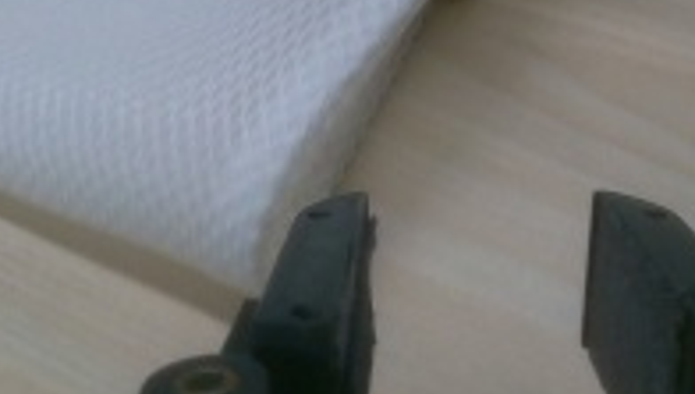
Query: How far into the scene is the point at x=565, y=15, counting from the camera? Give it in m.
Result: about 0.176m
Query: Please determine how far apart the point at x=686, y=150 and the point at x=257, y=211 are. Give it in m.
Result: about 0.093m
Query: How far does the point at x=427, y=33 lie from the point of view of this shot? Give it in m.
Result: about 0.181m
